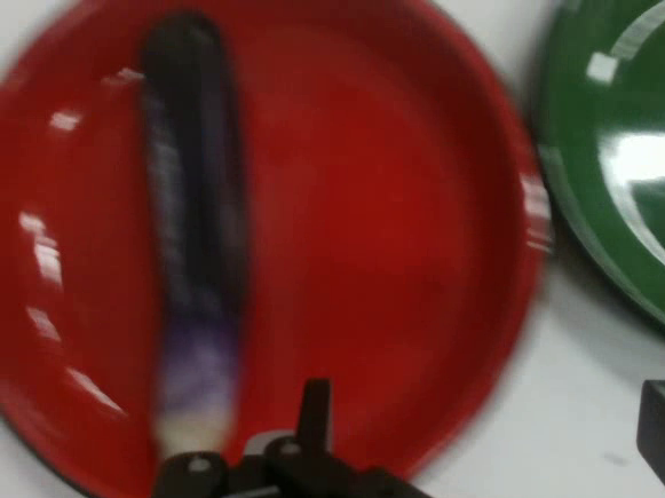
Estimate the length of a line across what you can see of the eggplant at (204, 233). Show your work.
Real size ≈ 3.6 cm
Opposite edges: (159, 235), (248, 232)
Size in the image = √((248 - 159)² + (235 - 232)²) = 89 px
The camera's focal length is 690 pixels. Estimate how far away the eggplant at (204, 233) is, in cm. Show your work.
Distance = focal length · real size / size in the image = 690 · 3.6 / 89 = 27.9 cm
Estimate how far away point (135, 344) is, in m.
0.30
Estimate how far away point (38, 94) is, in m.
0.31
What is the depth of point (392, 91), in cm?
31.3
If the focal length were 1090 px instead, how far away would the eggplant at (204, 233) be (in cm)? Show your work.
Distance = focal length · real size / size in the image = 1090 · 3.6 / 89 = 44.1 cm
